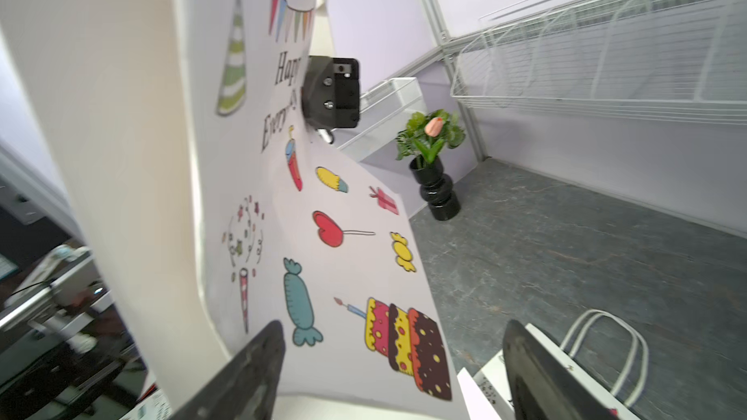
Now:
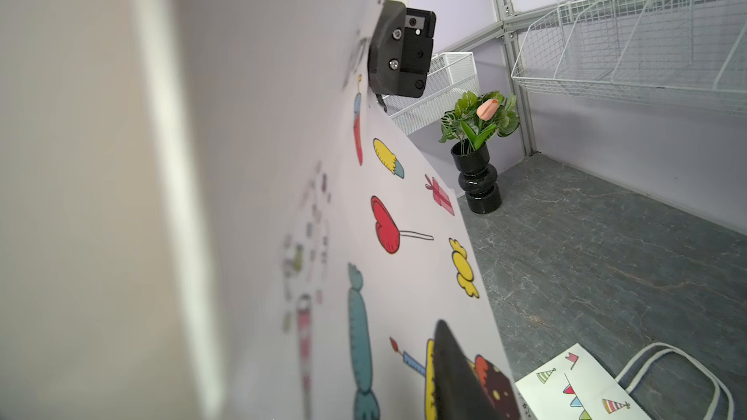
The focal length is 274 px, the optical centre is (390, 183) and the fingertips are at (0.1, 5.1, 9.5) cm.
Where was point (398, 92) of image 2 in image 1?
[337, 125]
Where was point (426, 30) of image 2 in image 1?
[354, 74]
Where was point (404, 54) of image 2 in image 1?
[337, 95]
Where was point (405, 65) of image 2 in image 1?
[339, 103]
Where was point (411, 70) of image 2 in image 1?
[345, 106]
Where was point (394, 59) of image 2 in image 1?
[329, 101]
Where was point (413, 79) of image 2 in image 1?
[348, 114]
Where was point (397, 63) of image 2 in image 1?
[332, 103]
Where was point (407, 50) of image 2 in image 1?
[339, 92]
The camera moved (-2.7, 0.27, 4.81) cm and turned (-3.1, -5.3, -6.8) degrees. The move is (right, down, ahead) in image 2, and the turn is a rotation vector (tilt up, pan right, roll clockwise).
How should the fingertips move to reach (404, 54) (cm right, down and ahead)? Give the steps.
In image 1: (337, 95)
Lens distortion: small
Without the rotation = (337, 95) rotated by (3.1, 5.3, 6.8) degrees = (374, 75)
Parallax in x = 374 - 404 = -30 px
Pixels from centre = 374 - 390 = -16 px
Depth = (focal length · move right - pixels from centre · move ahead) / parallax = (274 · (-2.7) - (-16) · 4.81) / (-30) = (-739.8 - (-76.96)) / (-30) = -662.84 / (-30) = 22.1 cm
Right of the camera ≈ 1.1 cm
Down from the camera ≈ -9.7 cm
Offset = (right, down, depth) - fingertips = (1.1, -9.7, 22.1) - (0.1, 5.1, 9.5) = (1.0, -14.8, 12.6) cm
Would the fingertips close on that exact spot? no
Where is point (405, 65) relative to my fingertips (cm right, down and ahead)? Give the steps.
In image 1: (339, 103)
Lens distortion: small
Without the rotation = (339, 103) rotated by (3.1, 5.3, 6.8) degrees = (375, 84)
Parallax in x = 375 - 405 = -30 px
Pixels from centre = 375 - 390 = -15 px
Depth = (focal length · move right - pixels from centre · move ahead) / parallax = (274 · (-2.7) - (-15) · 4.81) / (-30) = (-739.8 - (-72.15)) / (-30) = -667.65 / (-30) = 22.3 cm
Right of the camera ≈ 1.2 cm
Down from the camera ≈ -9.0 cm
Offset = (right, down, depth) - fingertips = (1.2, -9.0, 22.3) - (0.1, 5.1, 9.5) = (1.1, -14.1, 12.8) cm
Would the fingertips close on that exact spot? no
